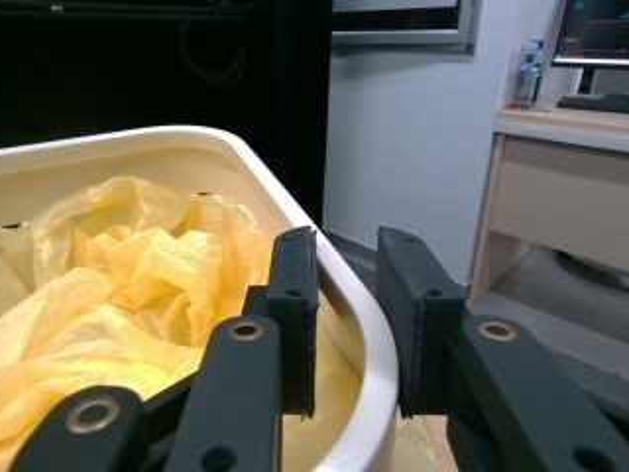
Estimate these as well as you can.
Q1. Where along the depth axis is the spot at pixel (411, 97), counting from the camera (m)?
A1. 1.56

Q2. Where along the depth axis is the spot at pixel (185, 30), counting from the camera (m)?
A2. 1.37

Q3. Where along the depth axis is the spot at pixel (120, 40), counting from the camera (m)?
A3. 1.24

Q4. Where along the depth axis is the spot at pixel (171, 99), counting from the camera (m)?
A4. 1.42

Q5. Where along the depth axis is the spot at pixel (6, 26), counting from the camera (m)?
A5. 1.03

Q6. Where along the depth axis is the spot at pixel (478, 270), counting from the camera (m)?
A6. 1.62

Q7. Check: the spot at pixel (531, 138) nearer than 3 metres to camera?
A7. Yep

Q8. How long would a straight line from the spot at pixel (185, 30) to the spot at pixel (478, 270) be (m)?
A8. 1.33

